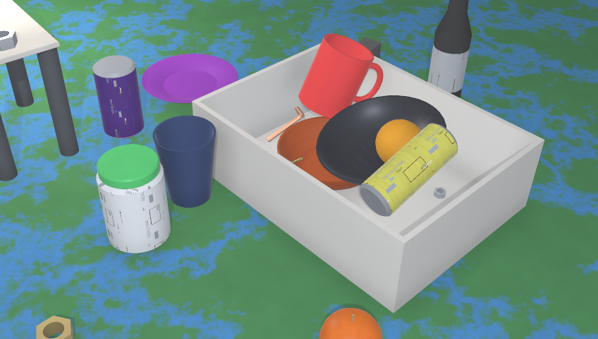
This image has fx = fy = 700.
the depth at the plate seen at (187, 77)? 1.301 metres
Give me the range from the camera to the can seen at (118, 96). 1.099 metres
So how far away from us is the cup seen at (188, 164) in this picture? 0.963 metres
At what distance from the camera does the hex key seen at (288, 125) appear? 1.098 metres
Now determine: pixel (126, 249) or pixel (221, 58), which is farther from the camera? Pixel (221, 58)
